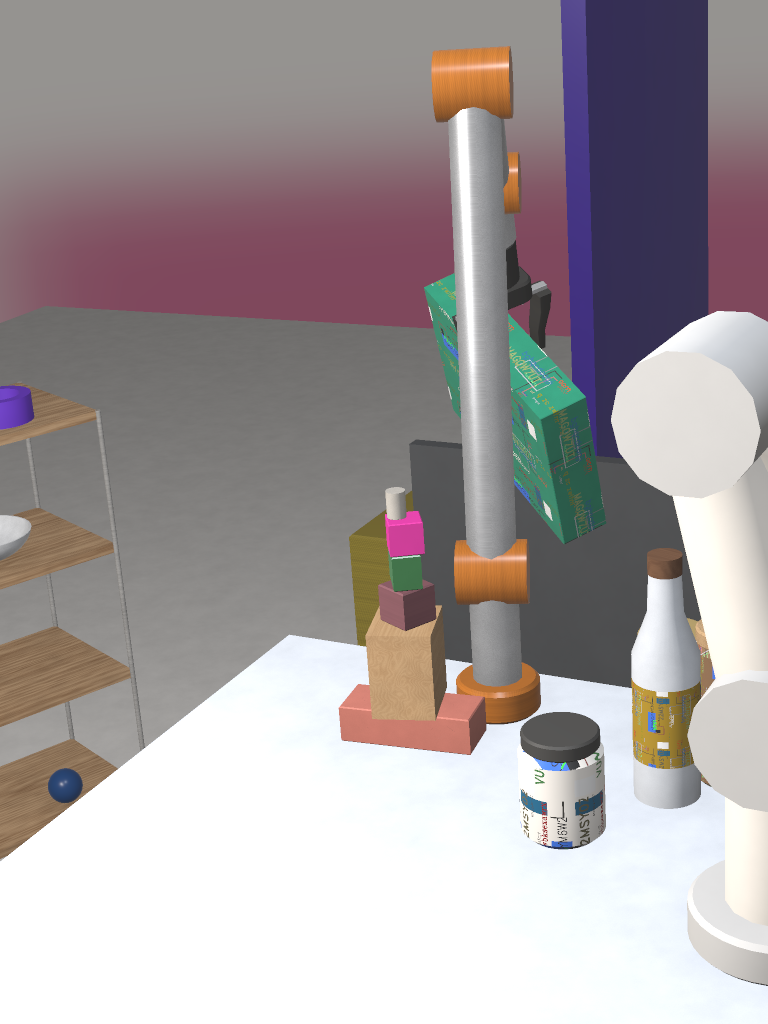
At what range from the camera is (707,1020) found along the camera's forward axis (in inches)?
47.72

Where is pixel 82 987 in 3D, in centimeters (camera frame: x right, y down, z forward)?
(-23.3, 36.8, 130.1)

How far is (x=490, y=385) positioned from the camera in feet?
5.18

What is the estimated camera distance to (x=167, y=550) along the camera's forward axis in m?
4.54

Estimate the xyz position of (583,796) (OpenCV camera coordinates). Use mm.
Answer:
(168, 240, 1418)

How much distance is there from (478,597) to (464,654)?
0.60 meters

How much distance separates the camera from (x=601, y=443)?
313.9 centimetres

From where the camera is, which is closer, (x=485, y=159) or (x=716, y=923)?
(x=716, y=923)

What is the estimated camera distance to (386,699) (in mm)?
1598

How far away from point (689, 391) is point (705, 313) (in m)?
2.59

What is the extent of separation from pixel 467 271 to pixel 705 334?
43.8 cm

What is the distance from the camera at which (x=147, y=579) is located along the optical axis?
4.36 meters

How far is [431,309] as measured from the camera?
203.3 centimetres

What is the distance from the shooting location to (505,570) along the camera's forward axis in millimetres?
1612

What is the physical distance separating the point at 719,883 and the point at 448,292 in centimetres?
90.2

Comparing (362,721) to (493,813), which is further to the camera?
(362,721)

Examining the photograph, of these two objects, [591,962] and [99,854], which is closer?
[591,962]
